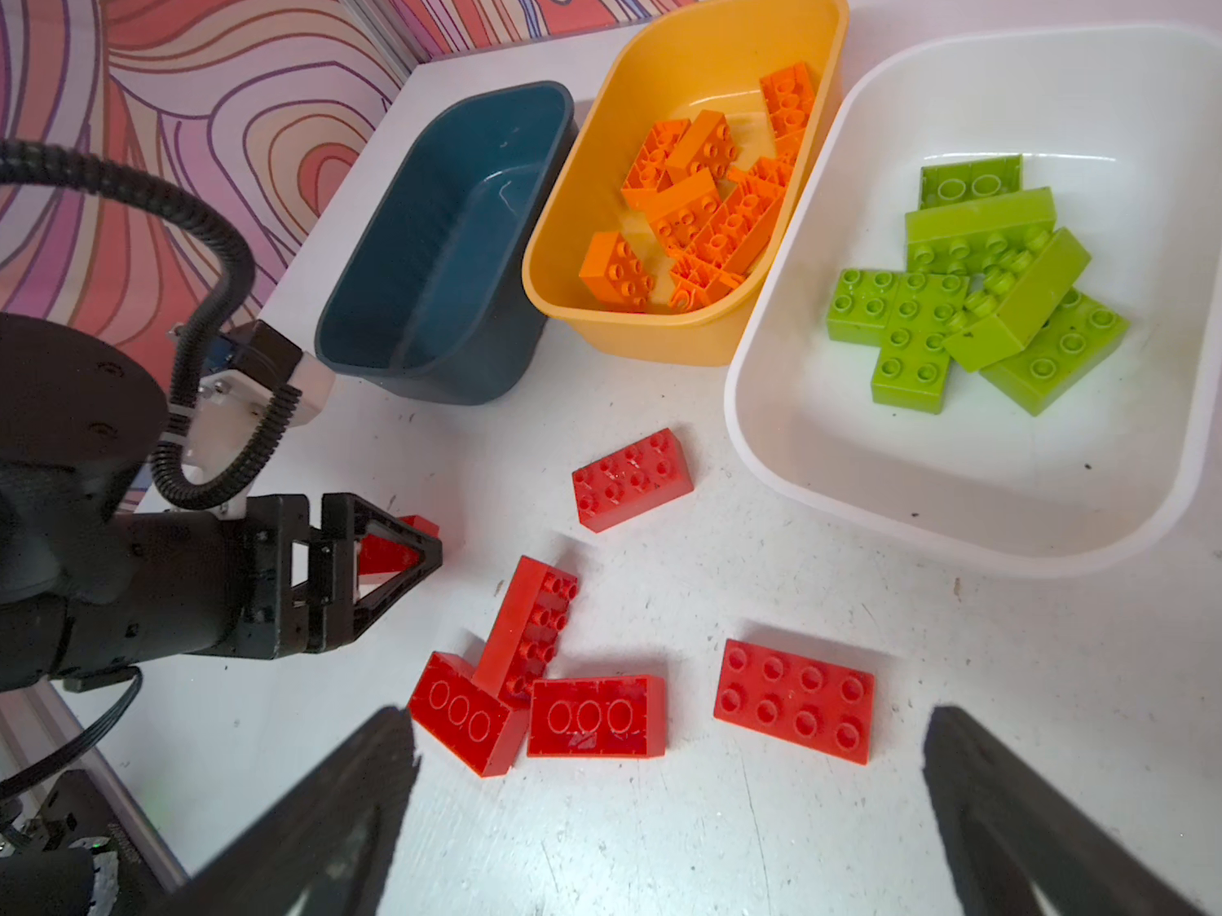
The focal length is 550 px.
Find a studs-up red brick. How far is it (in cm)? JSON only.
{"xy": [796, 700], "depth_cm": 22.9}
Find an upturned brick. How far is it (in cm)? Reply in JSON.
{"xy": [465, 712], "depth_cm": 28.4}
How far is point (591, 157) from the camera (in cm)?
37.7
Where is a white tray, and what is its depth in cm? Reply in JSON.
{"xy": [1012, 488], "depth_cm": 24.4}
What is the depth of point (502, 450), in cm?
37.5
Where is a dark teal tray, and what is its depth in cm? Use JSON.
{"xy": [436, 278], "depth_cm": 47.6}
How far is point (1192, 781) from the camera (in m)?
0.19
